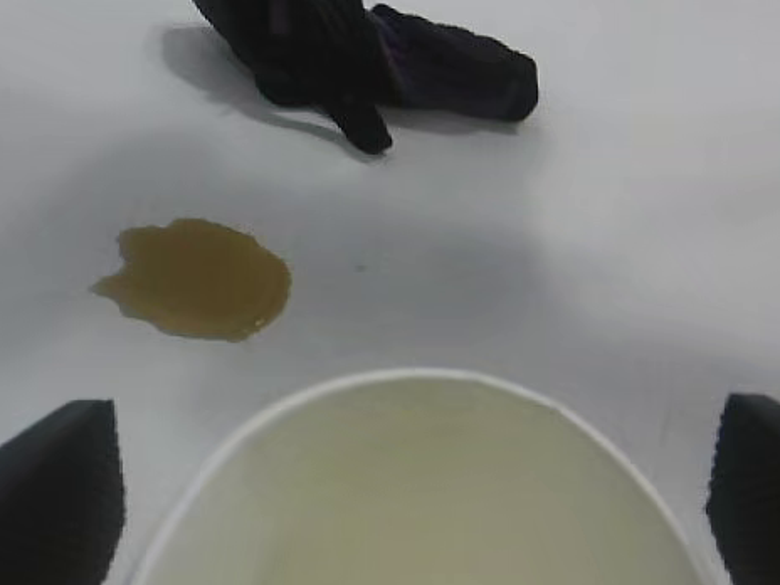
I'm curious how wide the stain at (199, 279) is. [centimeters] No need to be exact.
5 centimeters
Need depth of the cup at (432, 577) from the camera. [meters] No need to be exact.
0.15 meters
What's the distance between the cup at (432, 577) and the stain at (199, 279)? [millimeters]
104 millimeters
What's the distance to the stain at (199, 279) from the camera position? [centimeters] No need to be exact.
22 centimeters
